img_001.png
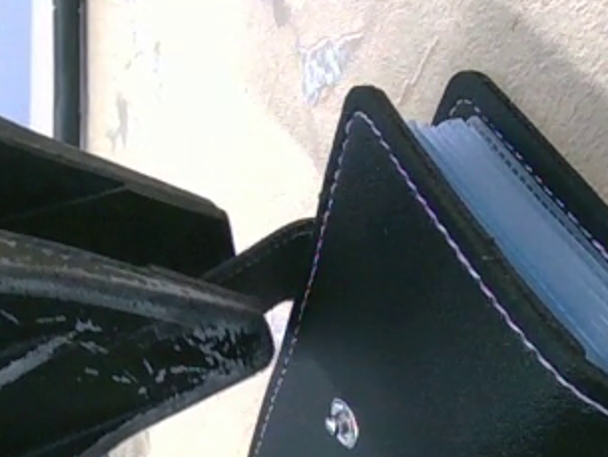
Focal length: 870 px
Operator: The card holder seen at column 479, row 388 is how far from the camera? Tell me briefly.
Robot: The depth is 11.3 centimetres.
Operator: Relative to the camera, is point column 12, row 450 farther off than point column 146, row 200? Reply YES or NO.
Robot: NO
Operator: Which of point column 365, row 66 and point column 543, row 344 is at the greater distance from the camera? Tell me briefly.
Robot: point column 365, row 66
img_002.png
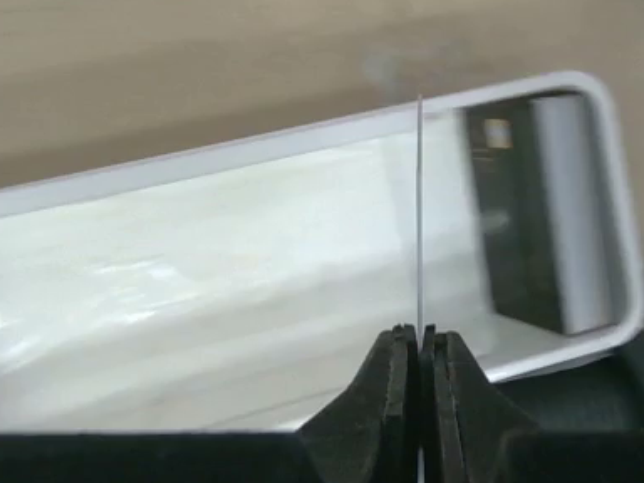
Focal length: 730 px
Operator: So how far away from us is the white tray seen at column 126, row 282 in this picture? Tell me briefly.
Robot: About 28.7 centimetres from the camera.
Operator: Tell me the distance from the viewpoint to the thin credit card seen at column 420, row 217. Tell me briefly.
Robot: Depth: 29.7 centimetres.
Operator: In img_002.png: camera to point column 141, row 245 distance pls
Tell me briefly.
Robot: About 28.6 centimetres from the camera.
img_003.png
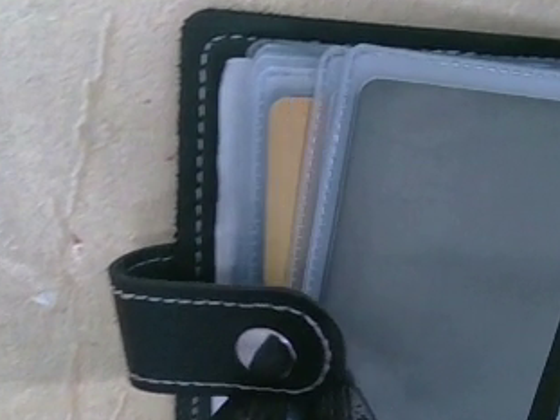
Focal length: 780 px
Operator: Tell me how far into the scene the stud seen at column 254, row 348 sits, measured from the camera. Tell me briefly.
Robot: The stud seen at column 254, row 348 sits about 13.4 centimetres away.
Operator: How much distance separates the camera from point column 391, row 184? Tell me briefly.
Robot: Roughly 13.6 centimetres.
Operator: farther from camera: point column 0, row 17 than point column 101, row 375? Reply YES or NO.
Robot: NO
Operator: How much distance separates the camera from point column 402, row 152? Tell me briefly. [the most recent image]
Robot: Looks like 13.4 centimetres.
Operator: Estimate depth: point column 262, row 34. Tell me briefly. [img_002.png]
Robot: Its depth is about 28.6 centimetres.
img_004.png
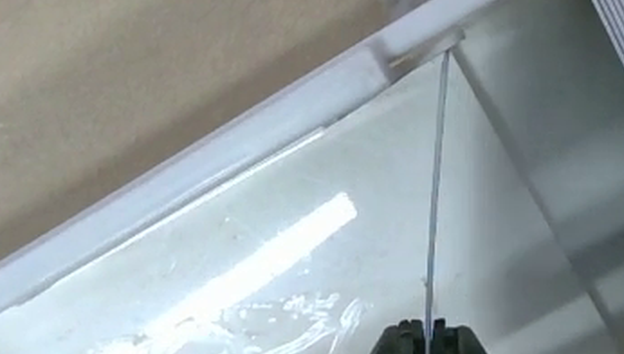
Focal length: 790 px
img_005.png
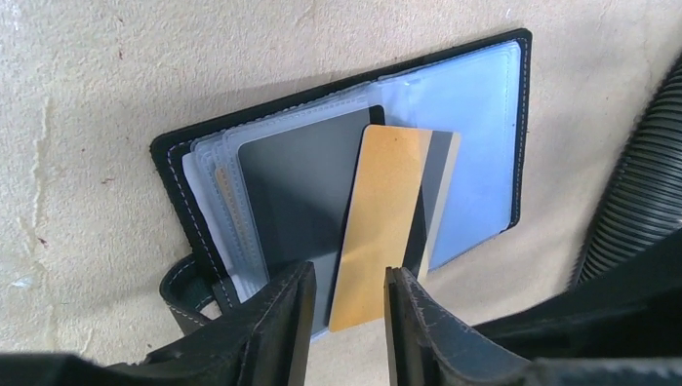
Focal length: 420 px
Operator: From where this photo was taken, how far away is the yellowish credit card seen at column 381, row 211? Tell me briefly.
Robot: Roughly 16.6 centimetres.
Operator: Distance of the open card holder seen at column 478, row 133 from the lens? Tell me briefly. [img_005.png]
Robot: The depth is 18.0 centimetres.
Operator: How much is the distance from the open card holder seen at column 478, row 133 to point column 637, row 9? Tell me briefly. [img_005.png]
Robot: It comes to 13.4 centimetres.
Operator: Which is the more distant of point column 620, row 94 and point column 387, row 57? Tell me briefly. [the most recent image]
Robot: My answer is point column 620, row 94.
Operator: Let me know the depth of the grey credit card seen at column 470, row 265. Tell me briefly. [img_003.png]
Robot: The grey credit card seen at column 470, row 265 sits about 14.3 centimetres away.
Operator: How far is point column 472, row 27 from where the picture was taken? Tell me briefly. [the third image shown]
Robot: Point column 472, row 27 sits about 13.8 centimetres away.
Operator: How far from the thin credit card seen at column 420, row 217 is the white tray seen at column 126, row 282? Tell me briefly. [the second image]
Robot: Roughly 11.5 centimetres in a straight line.
